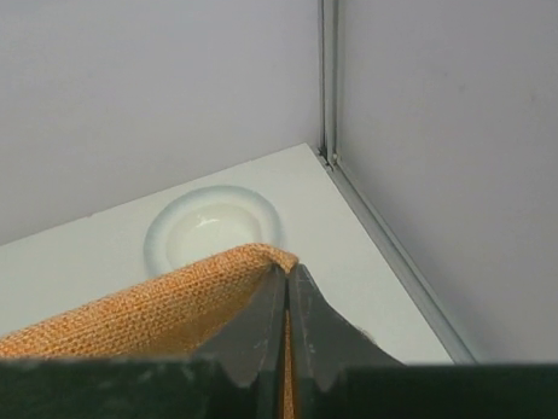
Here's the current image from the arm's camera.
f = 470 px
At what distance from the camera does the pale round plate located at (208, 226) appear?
From where the picture was taken, the pale round plate located at (208, 226) is about 0.746 m away.

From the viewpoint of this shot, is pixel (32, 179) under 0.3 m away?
no

